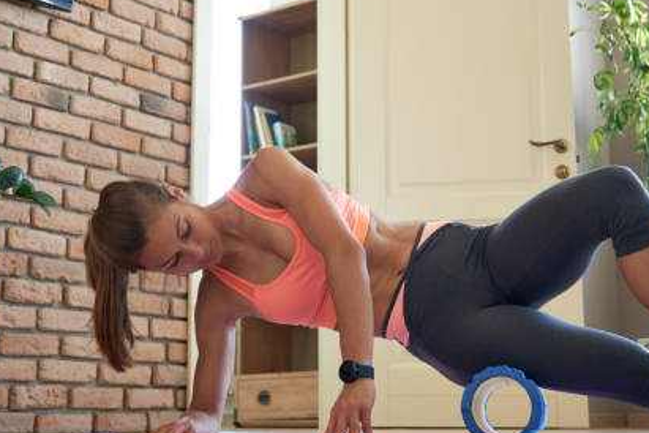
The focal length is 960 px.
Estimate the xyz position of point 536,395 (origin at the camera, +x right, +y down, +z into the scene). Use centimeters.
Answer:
(37, 31, 168)

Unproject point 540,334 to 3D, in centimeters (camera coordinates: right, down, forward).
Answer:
(38, 21, 170)

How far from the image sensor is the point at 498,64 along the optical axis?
12.4 ft

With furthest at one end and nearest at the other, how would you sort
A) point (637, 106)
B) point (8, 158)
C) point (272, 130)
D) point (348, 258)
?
point (272, 130)
point (637, 106)
point (8, 158)
point (348, 258)

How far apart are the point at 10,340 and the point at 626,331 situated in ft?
8.66

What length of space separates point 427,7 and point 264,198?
89.6 inches

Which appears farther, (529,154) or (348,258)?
(529,154)

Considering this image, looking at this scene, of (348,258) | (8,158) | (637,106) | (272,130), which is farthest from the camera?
(272,130)

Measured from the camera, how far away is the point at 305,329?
15.4 feet

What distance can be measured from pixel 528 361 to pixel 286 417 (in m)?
2.61

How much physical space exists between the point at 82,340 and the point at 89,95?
2.55 ft

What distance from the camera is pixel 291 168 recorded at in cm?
176

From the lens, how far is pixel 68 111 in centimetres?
297

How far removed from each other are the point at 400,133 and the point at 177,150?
98 cm

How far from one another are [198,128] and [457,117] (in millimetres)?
1057

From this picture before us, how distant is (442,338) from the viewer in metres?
1.78

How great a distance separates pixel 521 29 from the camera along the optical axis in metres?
3.79

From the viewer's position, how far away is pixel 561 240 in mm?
1735

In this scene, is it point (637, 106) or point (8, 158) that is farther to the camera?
point (637, 106)

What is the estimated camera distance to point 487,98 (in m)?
3.76

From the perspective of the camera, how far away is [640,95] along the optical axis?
11.8 ft

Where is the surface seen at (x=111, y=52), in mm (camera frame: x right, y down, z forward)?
(-704, -540, 3136)
